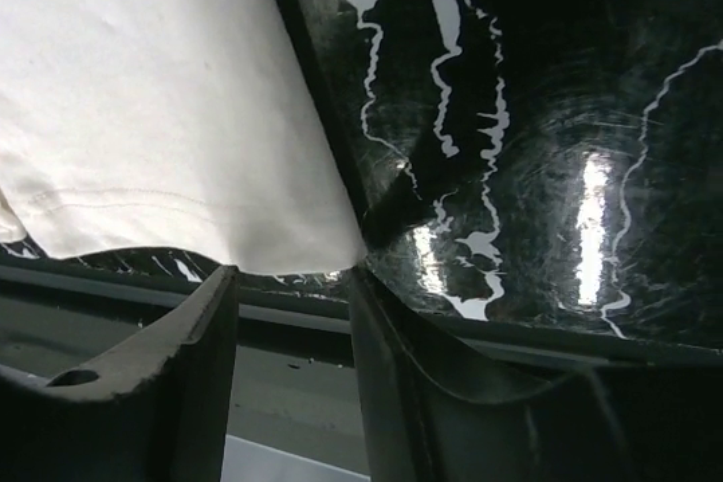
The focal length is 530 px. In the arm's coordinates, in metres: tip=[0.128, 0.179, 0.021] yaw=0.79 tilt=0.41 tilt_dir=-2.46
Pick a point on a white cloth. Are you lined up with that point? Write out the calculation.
White cloth: pixel (83, 71)
Where the gripper would land: (297, 270)
Gap right in the picture ~ -0.060 m
Gap up in the picture ~ 0.049 m
Picture right, in the arm's axes = (cos(yaw), sin(yaw)) = (cos(0.79), sin(0.79)) = (0.704, 0.710)
Picture up, in the arm's axes = (-sin(yaw), cos(yaw)) = (-0.710, 0.704)
Move = gap right * picture right + gap up * picture up = -0.060 * (0.704, 0.710) + 0.049 * (-0.710, 0.704) = (-0.077, -0.008) m
Goal = tip + move = (0.128, 0.179) + (-0.077, -0.008) = (0.051, 0.171) m
Distance to move = sqrt((-0.077)**2 + (-0.008)**2) = 0.077 m
Lined up (within 0.02 m)? 0.077 >= 0.02, so no
